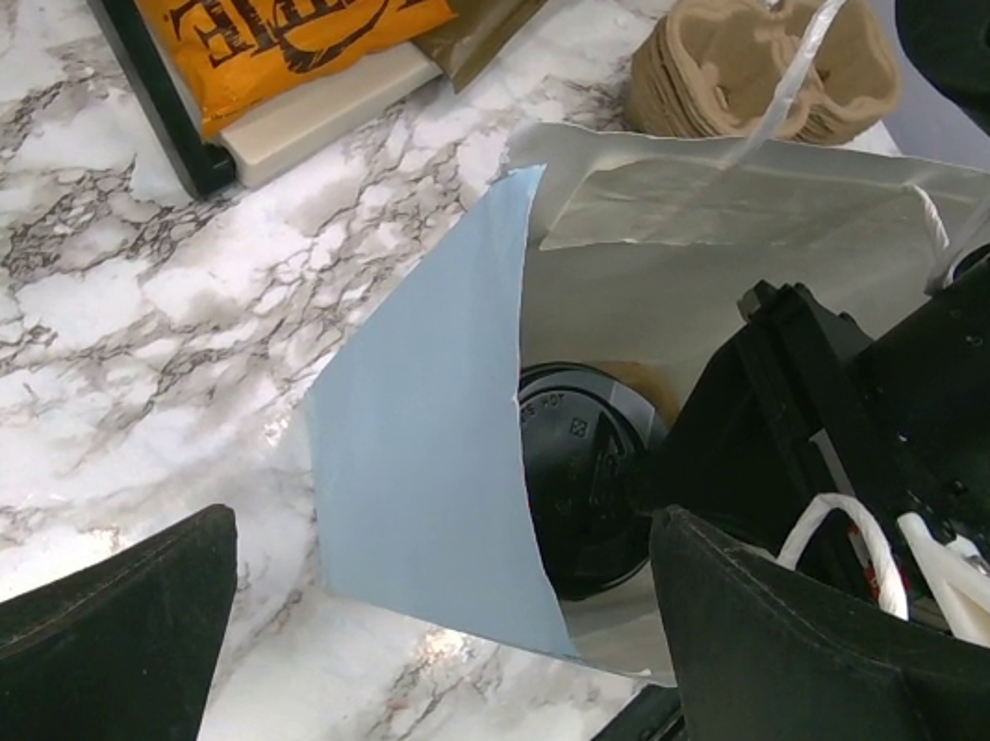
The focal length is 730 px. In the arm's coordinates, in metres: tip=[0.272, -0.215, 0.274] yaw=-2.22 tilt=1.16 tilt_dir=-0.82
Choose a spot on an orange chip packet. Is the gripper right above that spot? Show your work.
Orange chip packet: at (243, 41)
Going straight down, the gripper lands at: (276, 582)
Offset right in the picture: about -0.045 m
Offset up in the picture: about 0.264 m
Picture right, in the arm's axes = (cos(yaw), sin(yaw)) = (cos(-2.22), sin(-2.22)) = (-0.605, -0.797)
Picture up, in the arm's axes = (-sin(yaw), cos(yaw)) = (0.797, -0.605)
Move = offset right * picture right + offset up * picture up = -0.045 * (-0.605, -0.797) + 0.264 * (0.797, -0.605) = (0.238, -0.124) m
Target = tip + move = (0.272, -0.215) + (0.238, -0.124) = (0.510, -0.339) m
Length of the move = sqrt(0.238^2 + (-0.124)^2) = 0.268 m
Lined up (within 0.02 m)? 0.268 >= 0.02, so no
